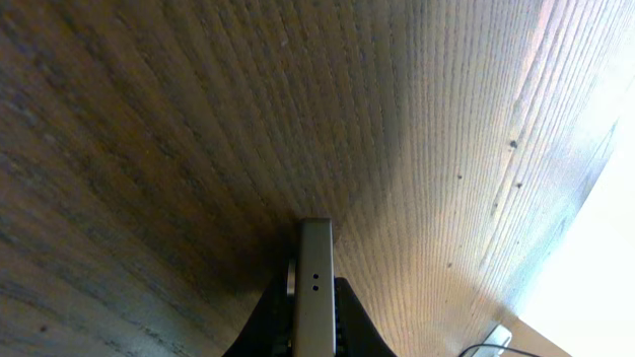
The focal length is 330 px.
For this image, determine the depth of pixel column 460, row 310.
31.8 centimetres.

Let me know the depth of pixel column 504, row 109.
14.3 centimetres.

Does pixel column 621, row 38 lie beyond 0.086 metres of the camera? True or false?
True.

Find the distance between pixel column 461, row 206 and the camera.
16.9 centimetres.

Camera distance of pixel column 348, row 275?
12.6 centimetres.

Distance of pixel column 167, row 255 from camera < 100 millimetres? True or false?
True.

